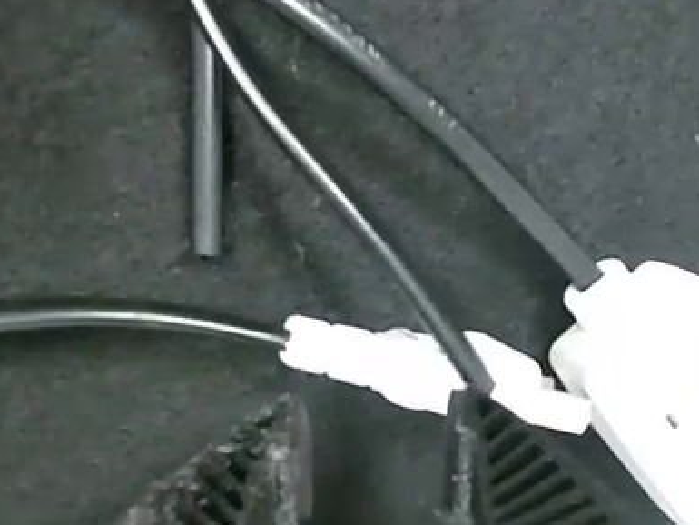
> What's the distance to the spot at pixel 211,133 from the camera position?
5.1 inches
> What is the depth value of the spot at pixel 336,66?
5.2 inches
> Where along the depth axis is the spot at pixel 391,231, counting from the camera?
5.5 inches
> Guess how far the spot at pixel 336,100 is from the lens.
5.3 inches
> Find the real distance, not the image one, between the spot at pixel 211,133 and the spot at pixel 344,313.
1.5 inches
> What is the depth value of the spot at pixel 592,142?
5.7 inches
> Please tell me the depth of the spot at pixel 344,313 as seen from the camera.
5.6 inches
